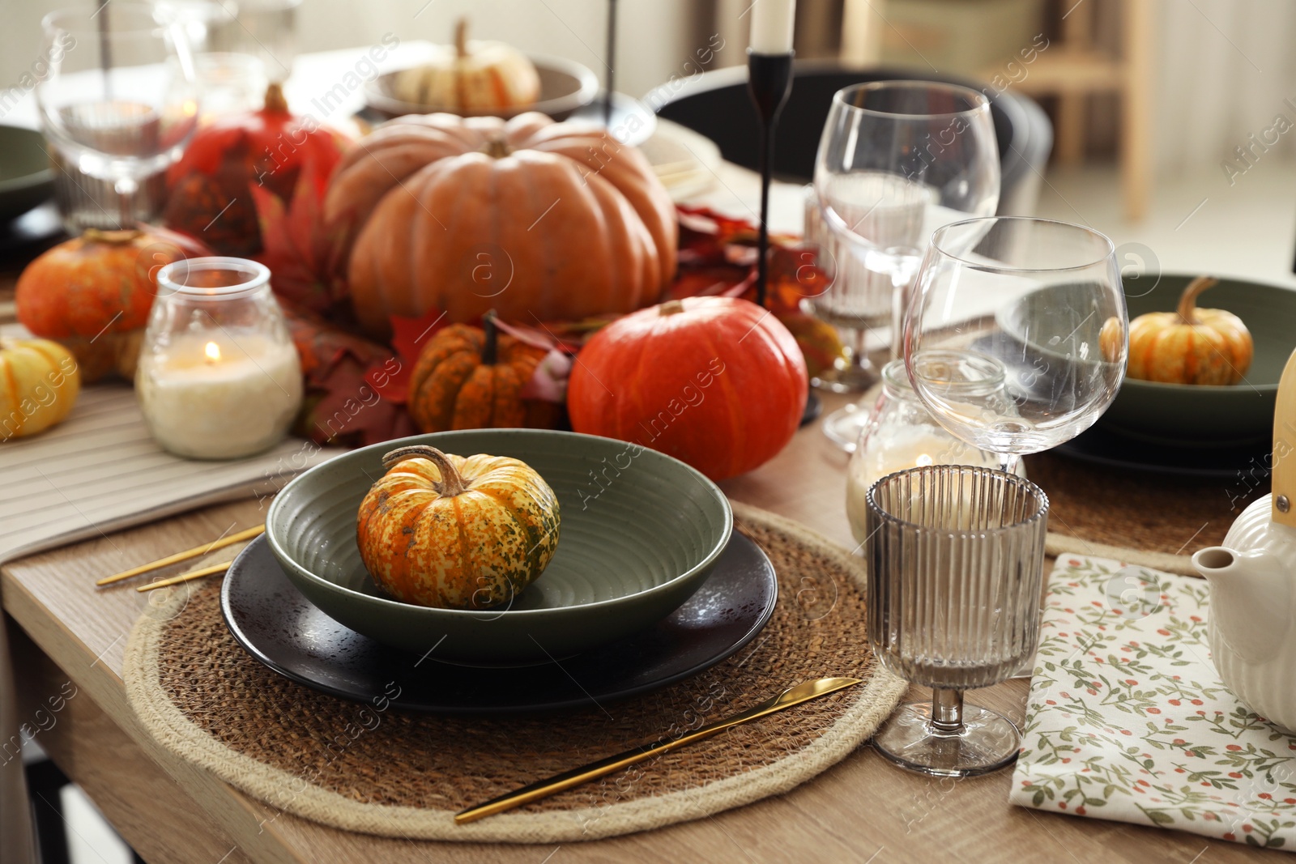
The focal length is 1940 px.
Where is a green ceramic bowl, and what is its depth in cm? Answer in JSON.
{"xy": [585, 580], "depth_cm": 97.6}
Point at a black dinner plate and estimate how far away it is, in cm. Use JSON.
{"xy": [477, 687], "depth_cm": 88.5}
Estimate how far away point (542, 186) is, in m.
1.260
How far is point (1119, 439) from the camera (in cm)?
115.1
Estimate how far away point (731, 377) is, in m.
1.112
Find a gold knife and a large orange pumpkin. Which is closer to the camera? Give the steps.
Gold knife: at (654, 747), depth ≈ 87.1 cm
Large orange pumpkin: at (498, 220), depth ≈ 125.2 cm
Depths: 87.1 < 125.2
Closer to the camera: gold knife
